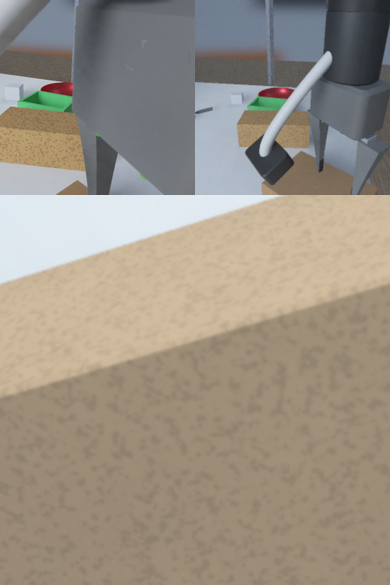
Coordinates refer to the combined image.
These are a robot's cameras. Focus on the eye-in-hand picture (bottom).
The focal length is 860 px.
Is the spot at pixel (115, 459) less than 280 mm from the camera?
yes
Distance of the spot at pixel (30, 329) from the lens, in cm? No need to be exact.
15 cm
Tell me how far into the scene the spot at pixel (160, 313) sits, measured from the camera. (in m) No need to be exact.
0.13 m
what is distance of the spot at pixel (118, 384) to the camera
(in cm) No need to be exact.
12 cm
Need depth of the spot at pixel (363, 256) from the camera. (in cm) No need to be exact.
12 cm
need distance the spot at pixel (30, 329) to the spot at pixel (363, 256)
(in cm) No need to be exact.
6 cm
